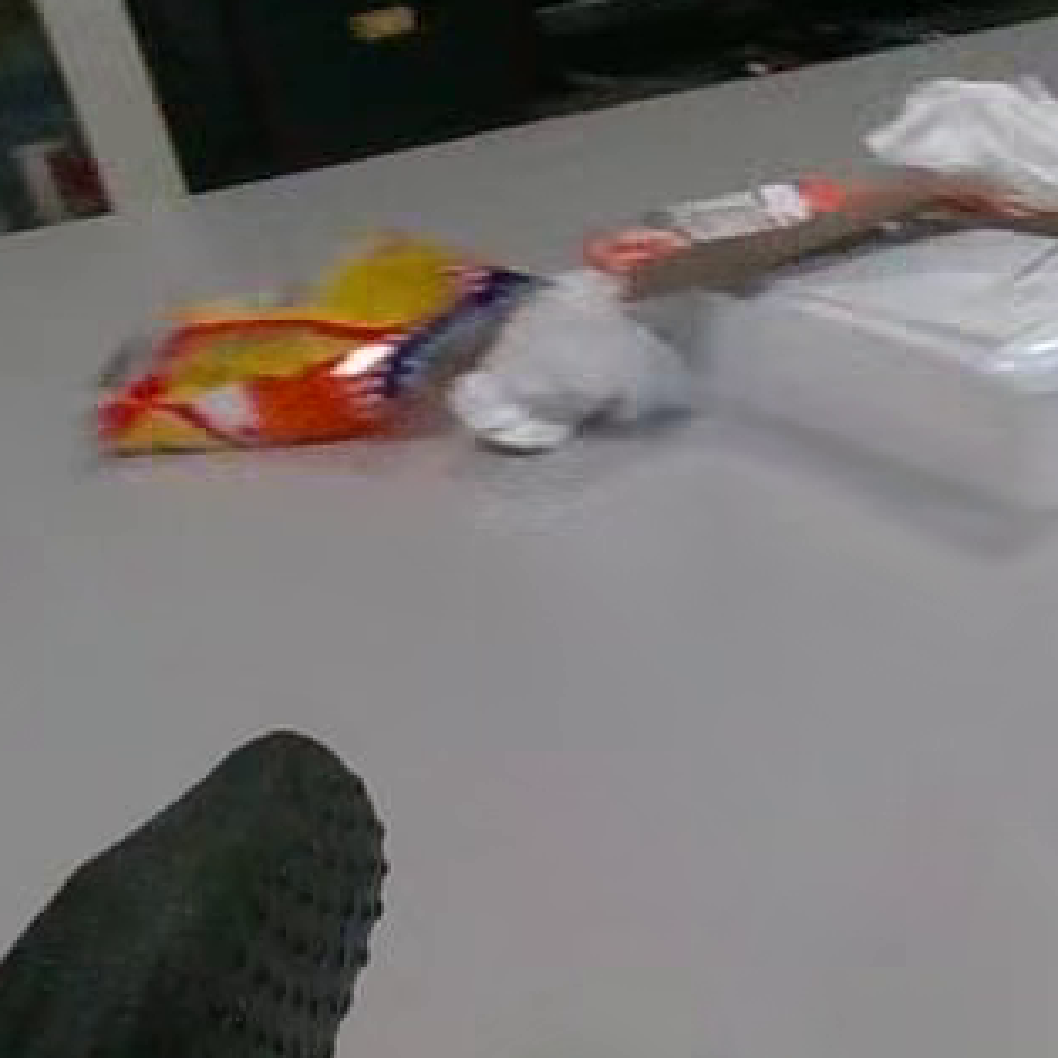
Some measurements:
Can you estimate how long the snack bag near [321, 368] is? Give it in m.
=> 0.140 metres
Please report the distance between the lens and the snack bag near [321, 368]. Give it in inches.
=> 15.6 inches
